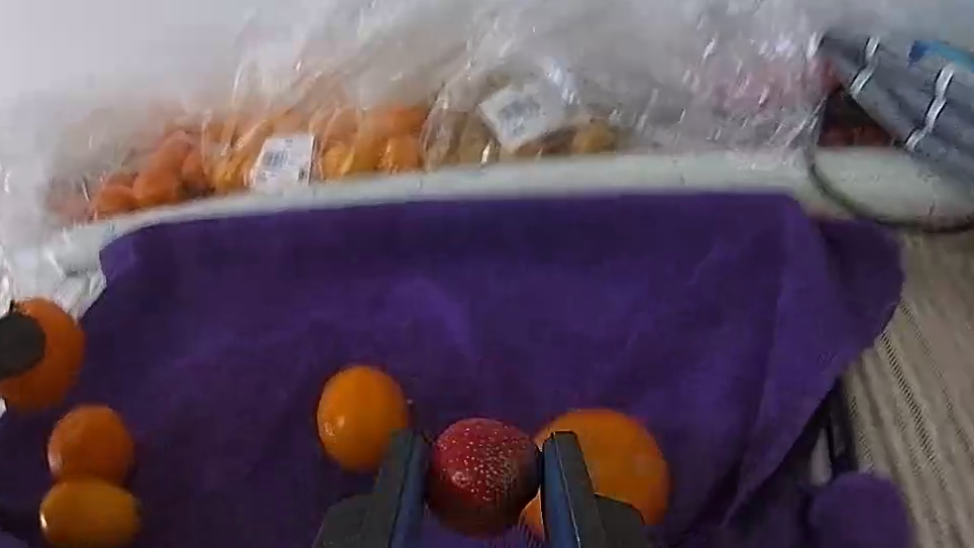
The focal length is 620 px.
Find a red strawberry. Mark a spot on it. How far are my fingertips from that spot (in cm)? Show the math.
Where the fingertips would meet: pixel (485, 461), depth ≈ 12.9 cm
Red strawberry: pixel (480, 475), depth ≈ 10.8 cm
Ahead = object depth − fingertip depth = 10.8 − 12.9 = -2.1 cm
Right of the fingertips ≈ -0.1 cm
Down from the fingertips ≈ -0.3 cm
Straight-line distance = √(ahead² + right² + down²) = √((-2.1)² + (-0.1)² + (-0.3)²) = 2.1 cm
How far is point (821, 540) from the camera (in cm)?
13.3
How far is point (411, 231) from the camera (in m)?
0.28
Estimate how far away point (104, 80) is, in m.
0.46
